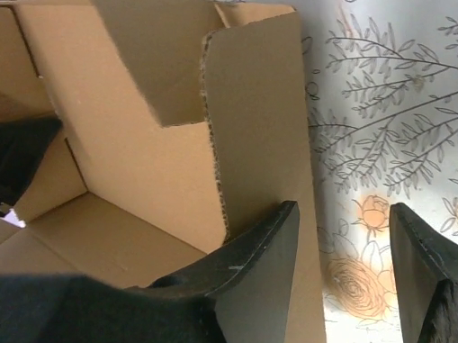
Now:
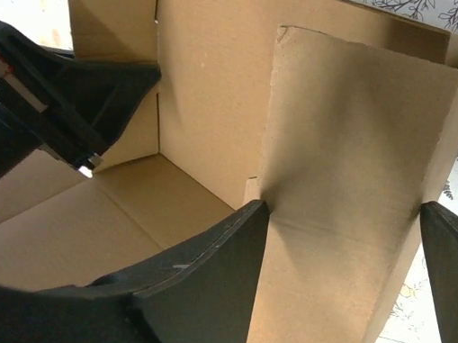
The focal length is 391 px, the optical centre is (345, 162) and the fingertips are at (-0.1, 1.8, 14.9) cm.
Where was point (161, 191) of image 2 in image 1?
[92, 226]
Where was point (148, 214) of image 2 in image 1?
[80, 251]
